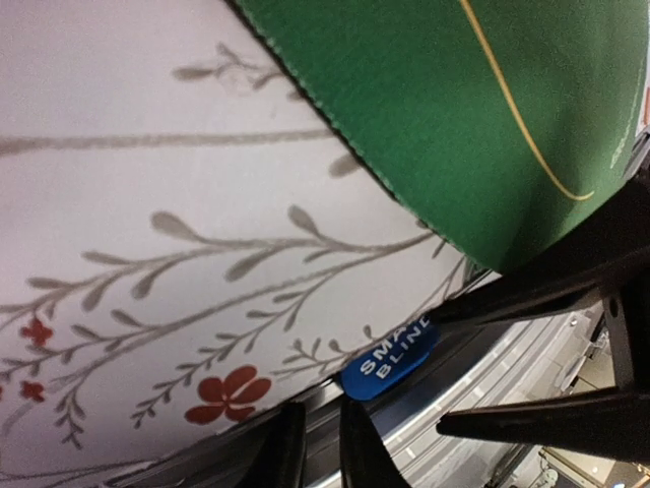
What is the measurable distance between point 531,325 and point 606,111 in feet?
0.385

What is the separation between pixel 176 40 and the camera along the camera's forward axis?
0.032m

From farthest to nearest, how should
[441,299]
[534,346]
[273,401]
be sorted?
[534,346] > [441,299] > [273,401]

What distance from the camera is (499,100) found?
0.064 metres

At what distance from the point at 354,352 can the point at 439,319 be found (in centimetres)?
4.7

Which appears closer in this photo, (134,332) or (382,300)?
(134,332)

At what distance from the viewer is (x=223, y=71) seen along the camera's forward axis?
0.118 feet

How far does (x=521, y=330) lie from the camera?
0.140 meters

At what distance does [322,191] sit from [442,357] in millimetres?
102

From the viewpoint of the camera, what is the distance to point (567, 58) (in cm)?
8.1

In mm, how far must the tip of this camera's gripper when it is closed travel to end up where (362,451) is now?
30

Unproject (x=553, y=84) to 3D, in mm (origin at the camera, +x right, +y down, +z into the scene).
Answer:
(67, -45, 78)

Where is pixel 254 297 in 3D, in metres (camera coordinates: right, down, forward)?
(-0.010, 0.009, 0.050)

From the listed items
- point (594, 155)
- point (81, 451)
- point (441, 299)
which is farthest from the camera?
point (594, 155)

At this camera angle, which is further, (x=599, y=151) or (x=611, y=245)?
(x=599, y=151)

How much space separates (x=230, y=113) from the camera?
3.9 cm

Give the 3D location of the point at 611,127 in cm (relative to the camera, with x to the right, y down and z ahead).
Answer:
(16.3, -6.3, 14.1)

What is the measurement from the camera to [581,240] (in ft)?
0.249

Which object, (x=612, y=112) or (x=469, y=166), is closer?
(x=469, y=166)

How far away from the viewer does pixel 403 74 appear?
4.8 cm

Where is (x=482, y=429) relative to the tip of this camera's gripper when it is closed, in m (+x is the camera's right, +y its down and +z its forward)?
(0.045, 0.001, -0.014)

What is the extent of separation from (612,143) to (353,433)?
210 millimetres

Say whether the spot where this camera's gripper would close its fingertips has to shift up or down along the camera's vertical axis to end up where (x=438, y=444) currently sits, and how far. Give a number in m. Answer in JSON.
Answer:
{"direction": "down", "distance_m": 0.041}

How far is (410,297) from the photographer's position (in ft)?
0.241

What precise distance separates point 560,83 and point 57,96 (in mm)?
119

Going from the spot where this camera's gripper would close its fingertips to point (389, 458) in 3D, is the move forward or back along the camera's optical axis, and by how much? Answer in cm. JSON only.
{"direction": "back", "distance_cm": 3.1}
